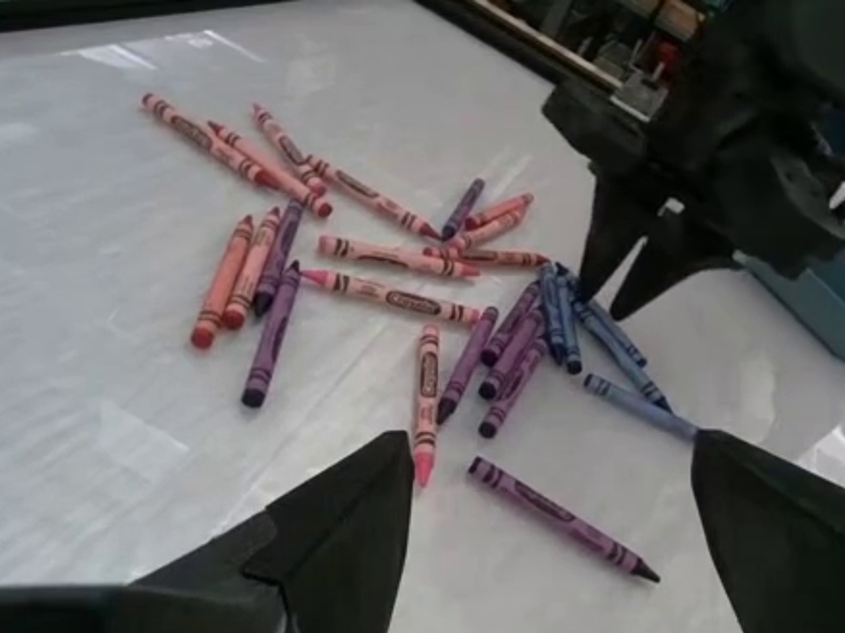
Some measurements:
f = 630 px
1. Is the purple crayon at [487, 473] located at a straight-line distance of at most 20 cm from the gripper's fingertips? True or false?
True
2. Which direction in the image should the blue crayon at [599, 386] move to be in line with the gripper? Say right or left.
left
3. Which way in the frame, right or left, does the pink crayon at [338, 247] need to be nudged to align with the gripper?
right
4. Regarding the picture, is the pink crayon at [338, 247] down or up from the purple crayon at [487, 473]?
up
5. Answer up or down. In the frame, which way is the pink crayon at [338, 247] from the blue crayon at [599, 386]?
up
